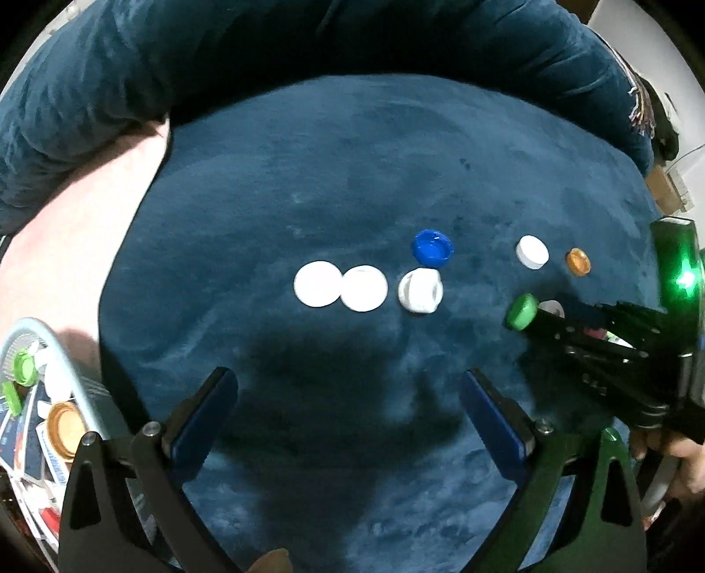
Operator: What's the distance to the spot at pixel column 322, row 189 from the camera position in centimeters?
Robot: 24 centimetres
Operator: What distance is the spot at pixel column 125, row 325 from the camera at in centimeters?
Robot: 18 centimetres
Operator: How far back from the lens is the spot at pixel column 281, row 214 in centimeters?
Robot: 23 centimetres
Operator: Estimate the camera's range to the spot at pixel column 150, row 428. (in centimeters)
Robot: 6 centimetres
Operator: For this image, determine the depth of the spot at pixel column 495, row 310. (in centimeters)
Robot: 20 centimetres
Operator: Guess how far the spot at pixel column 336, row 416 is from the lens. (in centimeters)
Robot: 17 centimetres
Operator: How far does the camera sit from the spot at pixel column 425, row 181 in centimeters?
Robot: 25 centimetres
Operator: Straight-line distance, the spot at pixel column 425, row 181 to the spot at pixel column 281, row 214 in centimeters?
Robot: 14 centimetres
